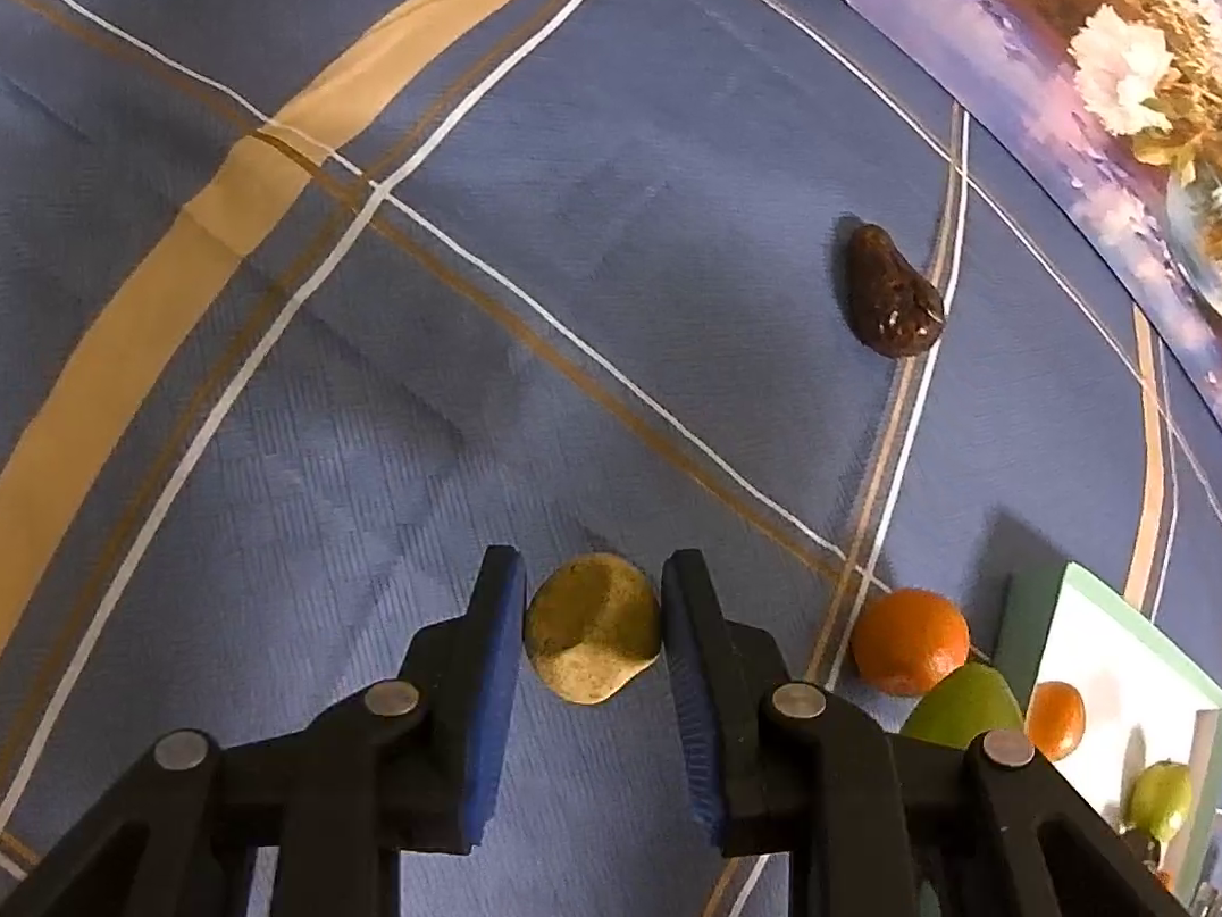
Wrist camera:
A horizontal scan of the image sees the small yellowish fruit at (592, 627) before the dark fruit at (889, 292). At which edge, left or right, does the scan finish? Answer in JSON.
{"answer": "right"}
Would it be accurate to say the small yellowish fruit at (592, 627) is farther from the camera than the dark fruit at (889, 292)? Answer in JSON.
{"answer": "no"}
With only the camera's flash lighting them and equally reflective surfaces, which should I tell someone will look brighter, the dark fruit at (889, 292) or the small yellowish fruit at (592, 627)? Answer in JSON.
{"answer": "the small yellowish fruit"}
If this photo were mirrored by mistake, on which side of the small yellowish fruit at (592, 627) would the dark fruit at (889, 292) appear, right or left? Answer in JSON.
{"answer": "left"}
